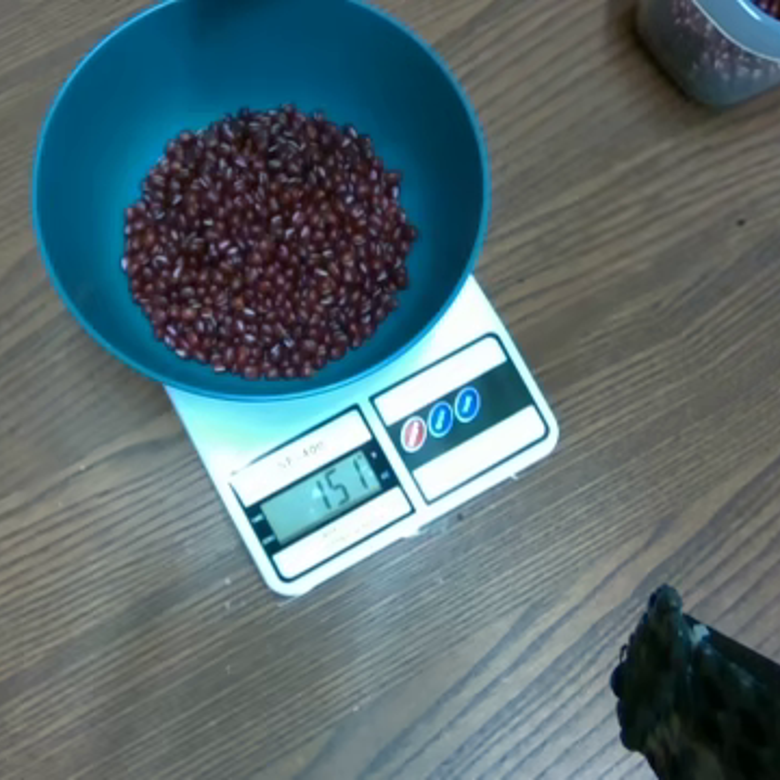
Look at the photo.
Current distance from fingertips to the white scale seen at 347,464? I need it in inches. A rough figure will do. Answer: 9
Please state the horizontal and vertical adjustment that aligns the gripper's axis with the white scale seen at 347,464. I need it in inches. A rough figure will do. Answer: right by 1 / down by 4
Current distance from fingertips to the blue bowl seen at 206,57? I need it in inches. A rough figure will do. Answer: 11
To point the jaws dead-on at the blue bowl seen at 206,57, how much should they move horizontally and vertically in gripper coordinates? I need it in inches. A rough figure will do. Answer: left by 2 / up by 3
